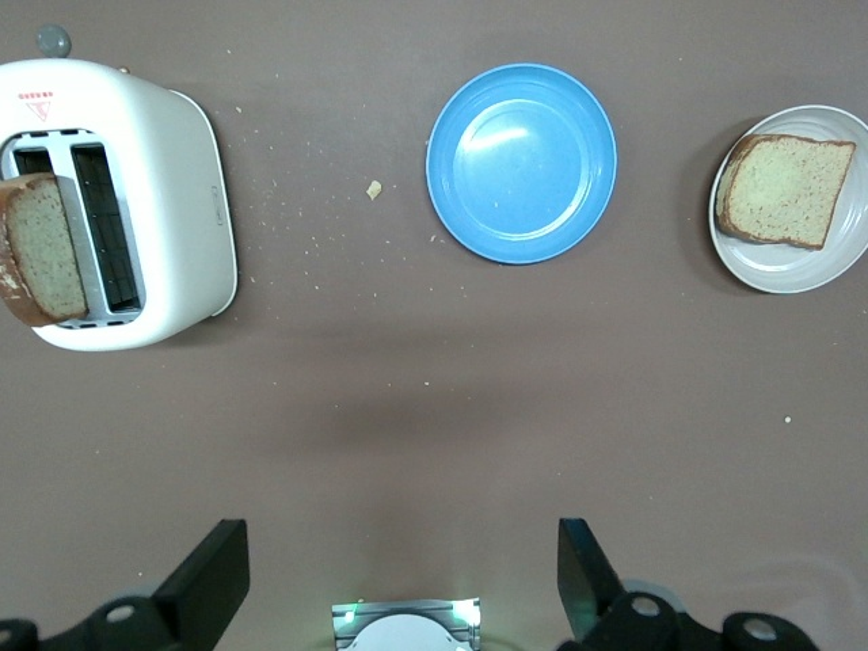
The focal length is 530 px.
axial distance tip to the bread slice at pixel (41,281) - 8 inches.
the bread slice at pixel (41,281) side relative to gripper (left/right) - Left.
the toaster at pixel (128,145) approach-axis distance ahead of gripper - 10 inches.
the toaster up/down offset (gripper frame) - Up 7 inches.
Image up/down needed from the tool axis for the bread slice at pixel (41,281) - Up.
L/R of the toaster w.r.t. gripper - Left.
